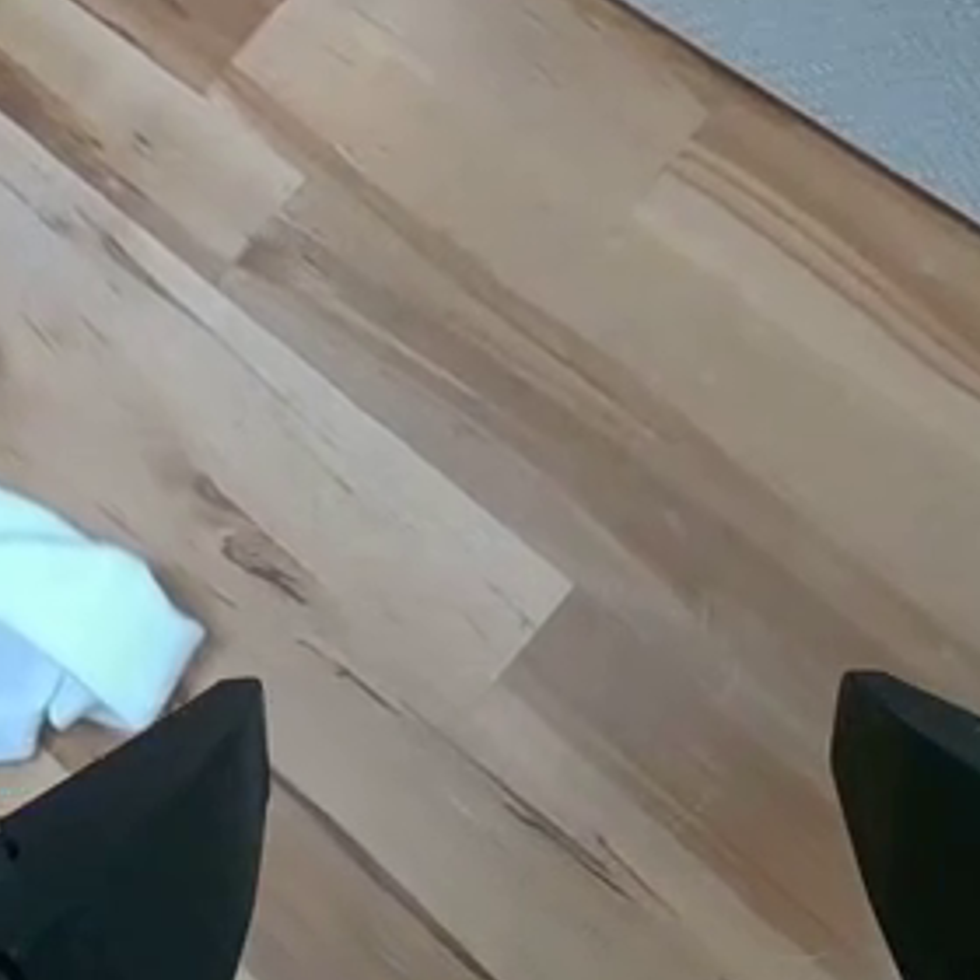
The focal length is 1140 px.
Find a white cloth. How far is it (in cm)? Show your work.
Position in the image: (57, 642)
Edges: (18, 756), (32, 501)
Size in pixels = sqrt((32 - 18)^2 + (756 - 501)^2) = 255 px
True size: about 7.4 cm
Depth = focal length * true size / size in pixels = 1140 * 7.4 / 255 = 33.1 cm
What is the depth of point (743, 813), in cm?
28.0
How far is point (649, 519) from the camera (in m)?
0.301
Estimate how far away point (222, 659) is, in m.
0.320
